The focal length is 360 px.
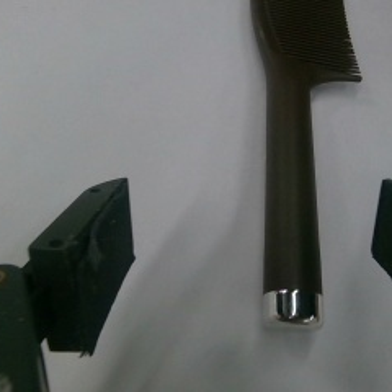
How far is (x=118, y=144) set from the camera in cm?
15.2

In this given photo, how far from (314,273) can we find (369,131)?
82 mm

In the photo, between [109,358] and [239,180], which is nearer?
[109,358]

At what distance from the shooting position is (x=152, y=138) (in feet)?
0.50

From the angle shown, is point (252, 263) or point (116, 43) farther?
point (116, 43)

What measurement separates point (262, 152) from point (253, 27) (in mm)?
70

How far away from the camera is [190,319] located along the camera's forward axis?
123mm

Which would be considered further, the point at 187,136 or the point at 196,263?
the point at 187,136

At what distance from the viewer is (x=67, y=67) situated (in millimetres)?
169

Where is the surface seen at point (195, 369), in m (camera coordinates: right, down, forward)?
(0.000, 0.057, 0.117)

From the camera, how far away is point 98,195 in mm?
87

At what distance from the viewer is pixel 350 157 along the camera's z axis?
0.496 ft

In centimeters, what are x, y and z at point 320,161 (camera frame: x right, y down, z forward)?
(5.4, -1.5, 15.0)

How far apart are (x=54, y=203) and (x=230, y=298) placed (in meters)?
0.08

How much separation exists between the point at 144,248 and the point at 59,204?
38mm

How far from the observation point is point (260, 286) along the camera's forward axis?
0.13 meters

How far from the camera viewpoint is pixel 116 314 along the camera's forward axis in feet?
0.41
